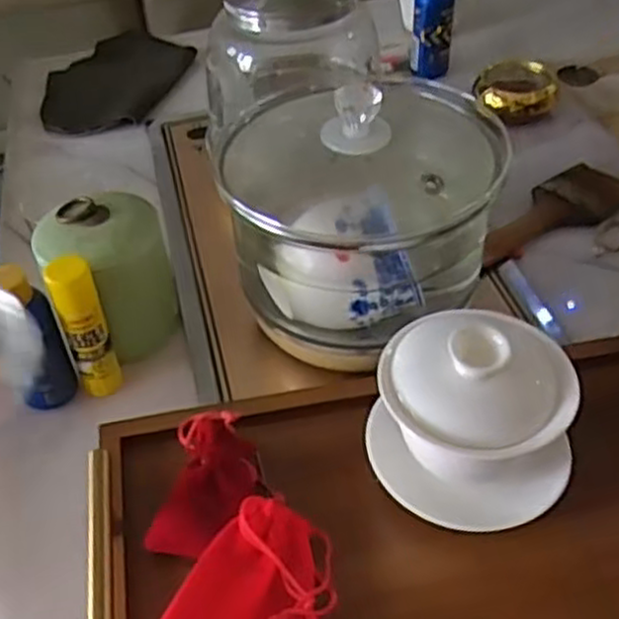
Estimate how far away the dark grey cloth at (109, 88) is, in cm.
77.2
